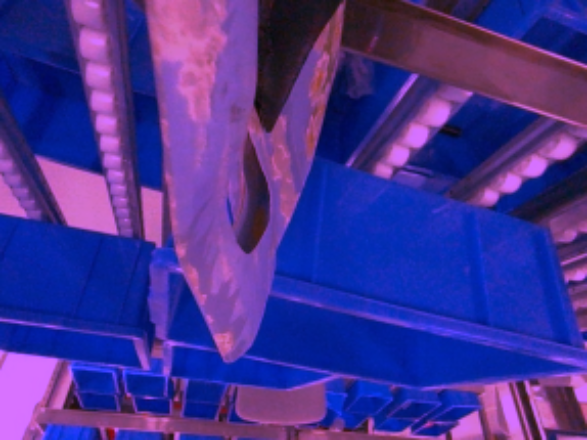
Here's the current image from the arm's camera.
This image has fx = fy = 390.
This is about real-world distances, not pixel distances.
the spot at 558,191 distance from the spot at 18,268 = 75.8 centimetres.
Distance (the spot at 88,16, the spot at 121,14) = 3.6 centimetres.
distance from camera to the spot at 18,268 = 60.0 centimetres.
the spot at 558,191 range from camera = 46.4 centimetres.
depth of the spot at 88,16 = 31.2 centimetres.
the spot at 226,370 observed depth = 102.4 centimetres.
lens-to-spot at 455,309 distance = 38.1 centimetres.
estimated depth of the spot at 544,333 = 40.8 centimetres.
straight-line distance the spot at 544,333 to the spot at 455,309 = 11.0 centimetres.
